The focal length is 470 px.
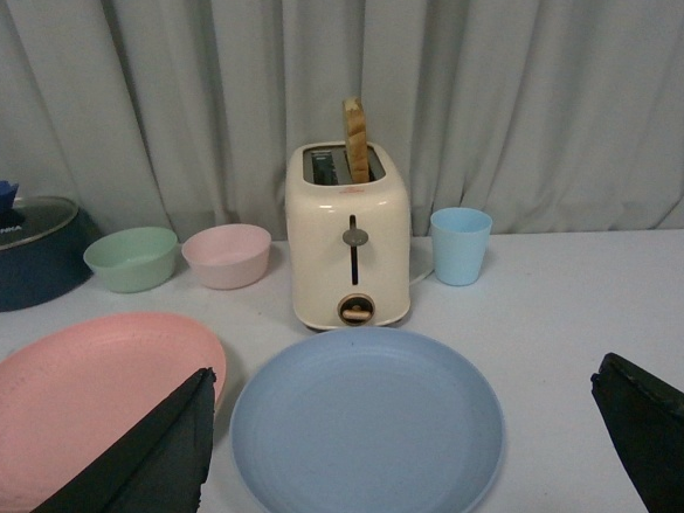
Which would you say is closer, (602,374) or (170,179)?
(602,374)

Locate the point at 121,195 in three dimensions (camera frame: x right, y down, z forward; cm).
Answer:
(-31.4, -8.6, 66.4)

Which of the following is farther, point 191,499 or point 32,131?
point 32,131

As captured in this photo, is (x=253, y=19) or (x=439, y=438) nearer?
(x=439, y=438)

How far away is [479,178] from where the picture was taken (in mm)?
652

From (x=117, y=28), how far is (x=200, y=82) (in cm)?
11.5

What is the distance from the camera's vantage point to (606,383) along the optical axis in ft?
0.31

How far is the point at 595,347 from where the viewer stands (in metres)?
0.49

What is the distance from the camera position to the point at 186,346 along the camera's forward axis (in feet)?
1.62

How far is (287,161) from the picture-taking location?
637 mm

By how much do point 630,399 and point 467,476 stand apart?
0.996ft

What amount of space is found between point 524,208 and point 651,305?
216 mm

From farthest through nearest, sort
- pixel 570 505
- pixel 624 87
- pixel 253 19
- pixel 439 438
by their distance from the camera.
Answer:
pixel 624 87, pixel 253 19, pixel 439 438, pixel 570 505

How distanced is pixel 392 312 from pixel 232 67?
34.7 cm

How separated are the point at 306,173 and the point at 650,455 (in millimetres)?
471

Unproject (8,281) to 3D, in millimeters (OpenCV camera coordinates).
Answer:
(-407, 30, 568)

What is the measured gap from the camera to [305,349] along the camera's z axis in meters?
0.47

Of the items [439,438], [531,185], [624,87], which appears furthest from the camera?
[531,185]

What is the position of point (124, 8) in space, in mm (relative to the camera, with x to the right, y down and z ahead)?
(-253, -288, 545)

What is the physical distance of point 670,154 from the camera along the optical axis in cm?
64.6

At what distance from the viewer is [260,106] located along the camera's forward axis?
1.938 feet

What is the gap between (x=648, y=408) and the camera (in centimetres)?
8.2

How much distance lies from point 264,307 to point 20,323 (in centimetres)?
29.9
